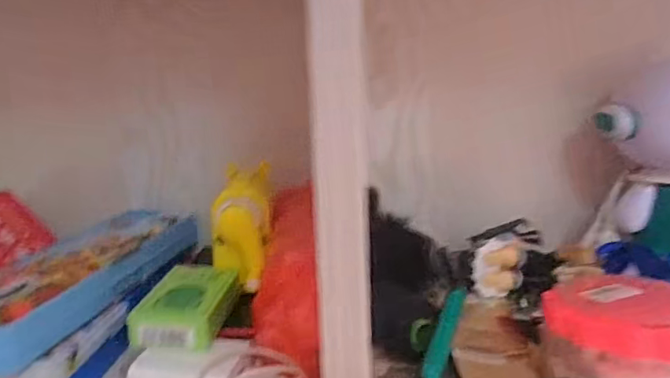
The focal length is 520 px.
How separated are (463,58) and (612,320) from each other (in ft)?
1.220

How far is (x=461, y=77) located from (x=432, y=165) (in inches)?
3.97

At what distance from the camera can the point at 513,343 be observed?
33.2 centimetres

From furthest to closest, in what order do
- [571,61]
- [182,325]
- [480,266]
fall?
1. [571,61]
2. [480,266]
3. [182,325]

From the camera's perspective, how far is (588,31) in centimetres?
53.6

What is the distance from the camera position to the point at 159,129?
17.88 inches

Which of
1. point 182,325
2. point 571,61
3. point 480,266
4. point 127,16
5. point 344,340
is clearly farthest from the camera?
point 571,61

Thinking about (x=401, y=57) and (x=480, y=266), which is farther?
(x=401, y=57)

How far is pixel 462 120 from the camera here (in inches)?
22.85

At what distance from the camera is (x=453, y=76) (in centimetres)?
58.8

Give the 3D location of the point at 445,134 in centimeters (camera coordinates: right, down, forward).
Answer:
(11.7, -6.0, 58.6)

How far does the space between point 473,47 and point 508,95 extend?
6.5cm

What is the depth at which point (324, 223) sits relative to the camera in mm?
204

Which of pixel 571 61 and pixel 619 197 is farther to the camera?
pixel 571 61

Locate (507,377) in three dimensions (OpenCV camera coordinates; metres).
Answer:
(0.090, 0.099, 0.298)

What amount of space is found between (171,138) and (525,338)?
0.318 meters

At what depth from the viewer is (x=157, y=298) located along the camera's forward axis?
31.9 centimetres

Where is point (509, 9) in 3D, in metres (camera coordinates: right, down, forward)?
(0.180, -0.188, 0.566)

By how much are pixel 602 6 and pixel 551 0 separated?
1.80 inches

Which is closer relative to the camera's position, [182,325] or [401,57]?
[182,325]

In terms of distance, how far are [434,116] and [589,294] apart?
0.328m

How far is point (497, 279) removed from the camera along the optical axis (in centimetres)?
38.0

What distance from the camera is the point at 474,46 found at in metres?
0.581
